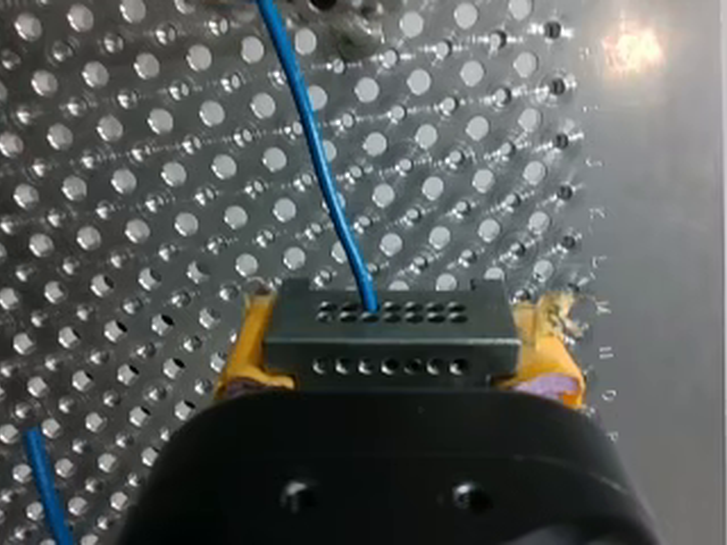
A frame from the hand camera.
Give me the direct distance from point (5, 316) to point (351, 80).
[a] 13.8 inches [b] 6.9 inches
[b] 6.9 inches
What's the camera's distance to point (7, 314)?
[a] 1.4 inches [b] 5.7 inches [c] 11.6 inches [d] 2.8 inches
[c] 11.6 inches
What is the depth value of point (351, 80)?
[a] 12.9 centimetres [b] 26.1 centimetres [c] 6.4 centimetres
[b] 26.1 centimetres
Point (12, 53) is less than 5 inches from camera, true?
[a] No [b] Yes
[a] No
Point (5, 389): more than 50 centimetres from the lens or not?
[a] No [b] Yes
[a] No
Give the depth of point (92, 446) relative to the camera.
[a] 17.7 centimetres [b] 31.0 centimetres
[b] 31.0 centimetres
